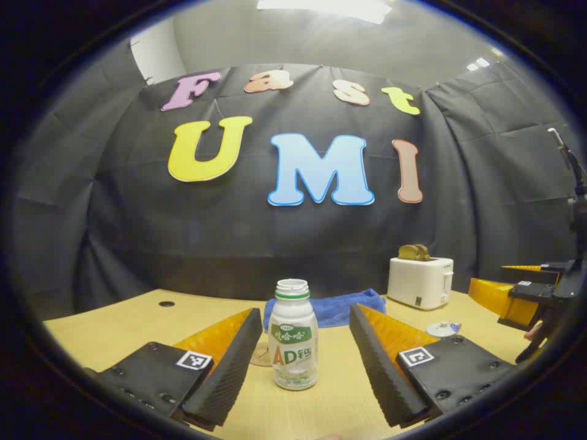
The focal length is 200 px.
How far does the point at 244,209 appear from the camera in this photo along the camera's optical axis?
65.9 cm

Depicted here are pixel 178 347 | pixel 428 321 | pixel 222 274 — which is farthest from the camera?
pixel 222 274

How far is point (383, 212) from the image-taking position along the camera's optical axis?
0.677m

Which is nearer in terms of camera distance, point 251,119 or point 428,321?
point 428,321

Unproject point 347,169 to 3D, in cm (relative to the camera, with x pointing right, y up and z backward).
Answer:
(19.5, 21.2, -67.8)

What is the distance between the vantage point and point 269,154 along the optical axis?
0.679m

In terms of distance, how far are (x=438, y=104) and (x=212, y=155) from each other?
53.09 inches

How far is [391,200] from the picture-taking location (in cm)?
68.3

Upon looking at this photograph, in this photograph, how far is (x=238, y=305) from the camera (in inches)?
22.72

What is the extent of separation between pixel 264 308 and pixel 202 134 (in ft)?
2.568

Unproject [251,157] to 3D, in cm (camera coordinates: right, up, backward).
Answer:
(-15.5, 26.3, -67.6)

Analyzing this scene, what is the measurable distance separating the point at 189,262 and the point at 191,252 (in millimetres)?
44

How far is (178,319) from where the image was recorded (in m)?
0.403

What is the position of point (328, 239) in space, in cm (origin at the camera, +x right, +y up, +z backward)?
(12.1, -7.5, -66.1)

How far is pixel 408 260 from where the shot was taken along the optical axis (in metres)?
0.569

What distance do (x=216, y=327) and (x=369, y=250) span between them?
651mm

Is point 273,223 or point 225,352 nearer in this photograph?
point 225,352

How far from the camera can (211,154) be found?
0.674 meters

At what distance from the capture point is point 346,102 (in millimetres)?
718

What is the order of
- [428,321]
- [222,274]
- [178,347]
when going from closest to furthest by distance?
[178,347], [428,321], [222,274]

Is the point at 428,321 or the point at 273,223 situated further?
the point at 273,223

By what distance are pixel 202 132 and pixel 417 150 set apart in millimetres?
951

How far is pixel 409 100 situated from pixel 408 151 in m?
0.440
